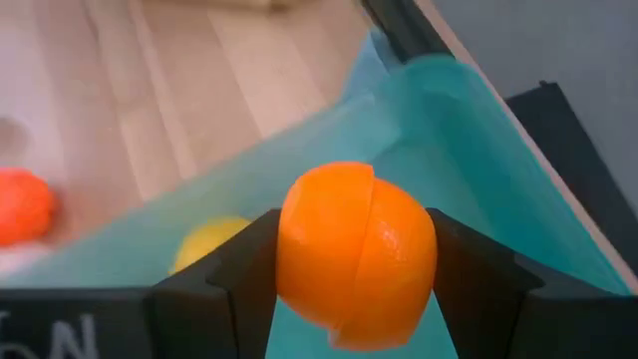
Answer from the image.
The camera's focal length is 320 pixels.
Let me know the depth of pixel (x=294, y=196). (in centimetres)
approximately 10 centimetres
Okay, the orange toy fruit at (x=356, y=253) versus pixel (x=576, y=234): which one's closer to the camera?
the orange toy fruit at (x=356, y=253)
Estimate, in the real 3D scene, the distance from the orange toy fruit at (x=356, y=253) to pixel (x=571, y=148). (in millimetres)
approximately 165 millimetres
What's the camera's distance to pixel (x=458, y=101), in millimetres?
approximately 137 millimetres
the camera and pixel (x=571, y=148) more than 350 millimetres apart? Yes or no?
no
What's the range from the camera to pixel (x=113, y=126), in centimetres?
approximately 24 centimetres
